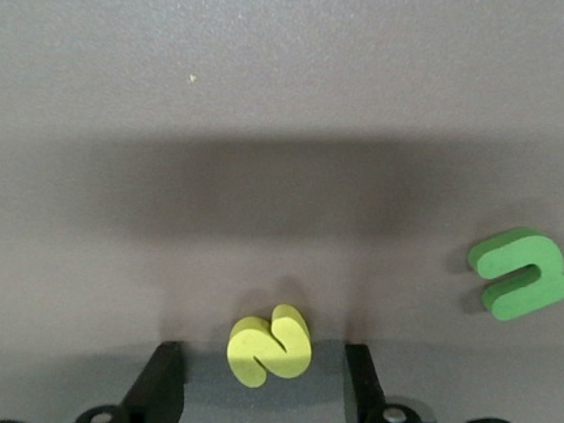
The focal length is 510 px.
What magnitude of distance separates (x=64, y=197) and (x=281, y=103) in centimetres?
6.6

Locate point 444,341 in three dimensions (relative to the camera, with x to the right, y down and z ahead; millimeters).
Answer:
(50, 40, 158)

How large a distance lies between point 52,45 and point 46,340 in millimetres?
86

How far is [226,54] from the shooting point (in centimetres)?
13.2

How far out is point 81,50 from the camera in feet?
0.430

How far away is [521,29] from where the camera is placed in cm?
13.1

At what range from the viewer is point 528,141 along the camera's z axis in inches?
5.53

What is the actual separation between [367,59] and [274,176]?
0.041 metres

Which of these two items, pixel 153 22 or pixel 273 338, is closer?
pixel 153 22

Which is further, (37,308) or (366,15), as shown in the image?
(37,308)

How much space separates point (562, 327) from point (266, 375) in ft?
0.306

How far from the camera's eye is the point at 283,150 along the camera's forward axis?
14.0cm

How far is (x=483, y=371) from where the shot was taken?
0.529 ft

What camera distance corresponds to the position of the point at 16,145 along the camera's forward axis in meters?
0.138

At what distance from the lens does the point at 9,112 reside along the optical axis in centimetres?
13.5

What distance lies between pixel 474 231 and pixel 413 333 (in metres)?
0.037

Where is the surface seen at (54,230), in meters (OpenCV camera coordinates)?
(-0.065, 0.005, 0.145)

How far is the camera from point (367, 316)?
0.508ft

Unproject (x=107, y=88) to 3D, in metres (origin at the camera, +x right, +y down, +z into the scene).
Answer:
(-0.047, -0.033, 0.134)

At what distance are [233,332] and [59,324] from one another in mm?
52
